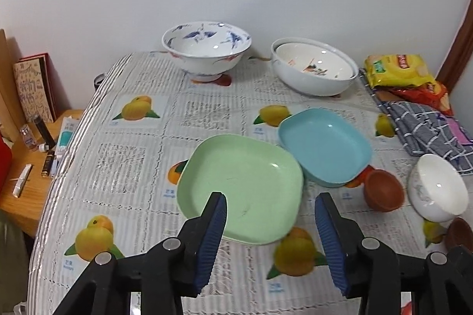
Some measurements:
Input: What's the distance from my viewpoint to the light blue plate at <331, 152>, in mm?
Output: 382 mm.
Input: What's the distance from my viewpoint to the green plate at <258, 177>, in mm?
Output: 315 mm.
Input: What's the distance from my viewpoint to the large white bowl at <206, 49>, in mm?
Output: 508 mm.
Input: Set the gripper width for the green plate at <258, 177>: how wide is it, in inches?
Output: Probably around 5.8 in.
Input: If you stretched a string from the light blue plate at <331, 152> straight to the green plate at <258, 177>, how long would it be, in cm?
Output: Estimated: 13.7 cm.
